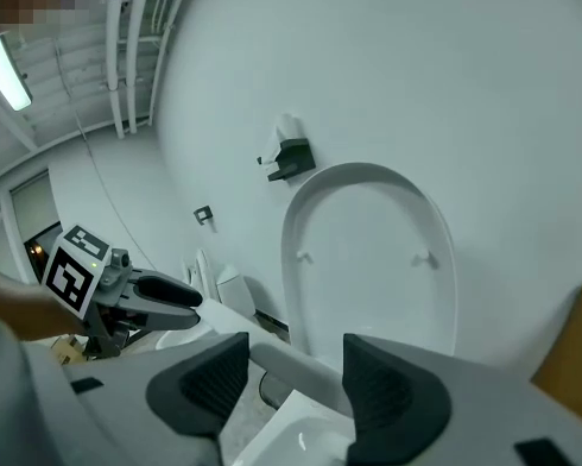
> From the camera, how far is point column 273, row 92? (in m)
Estimated at 0.558m.
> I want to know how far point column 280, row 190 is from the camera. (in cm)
Estimated at 74.1cm.
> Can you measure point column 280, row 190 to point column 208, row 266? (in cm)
It comes to 68.2cm.
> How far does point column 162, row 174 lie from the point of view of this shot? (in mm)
Estimated at 2120mm.
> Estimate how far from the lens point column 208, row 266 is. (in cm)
It's roughly 105.0cm from the lens.
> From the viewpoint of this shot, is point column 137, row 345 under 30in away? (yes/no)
no
